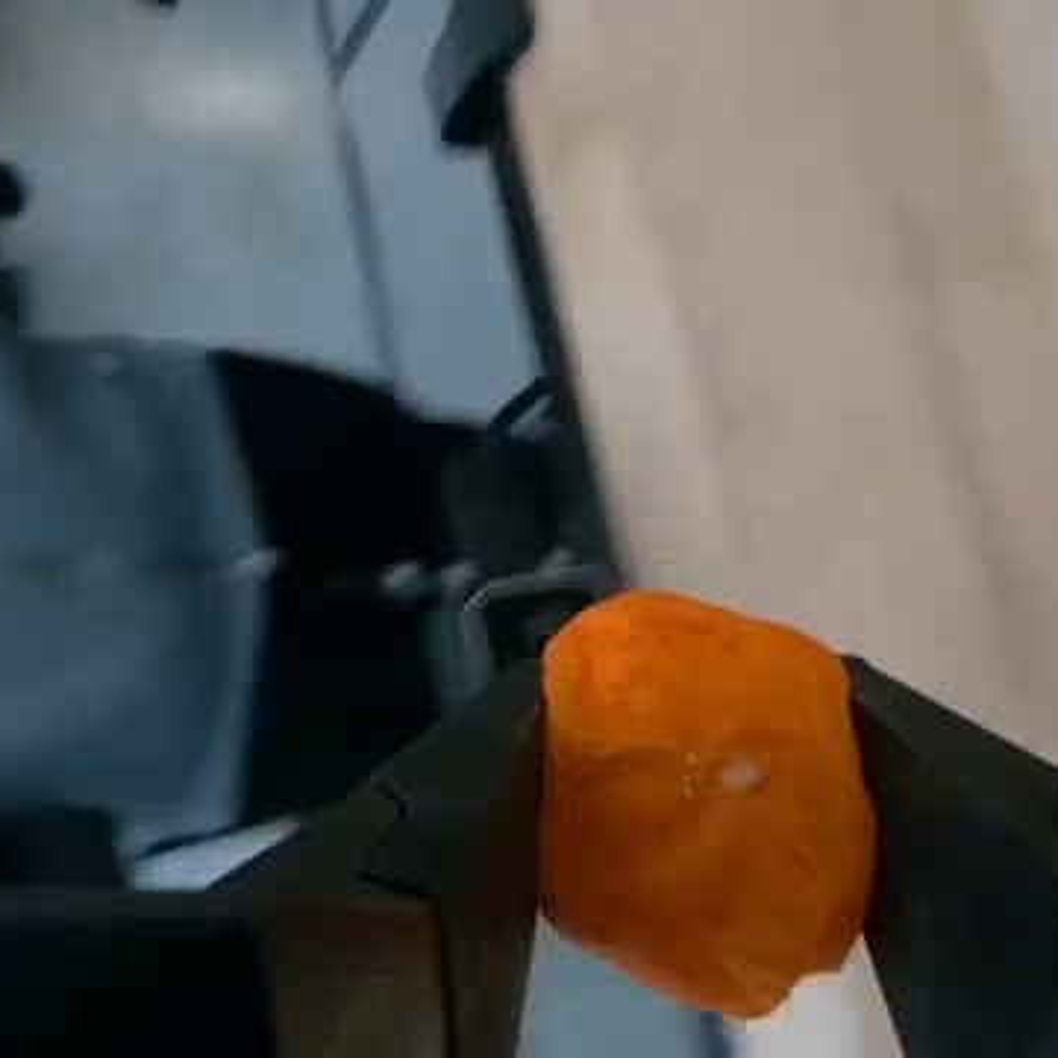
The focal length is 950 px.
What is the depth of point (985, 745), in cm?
8.1
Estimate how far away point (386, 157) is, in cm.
208.0
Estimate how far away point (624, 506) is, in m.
0.263
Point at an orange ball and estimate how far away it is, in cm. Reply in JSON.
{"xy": [709, 818], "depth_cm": 8.6}
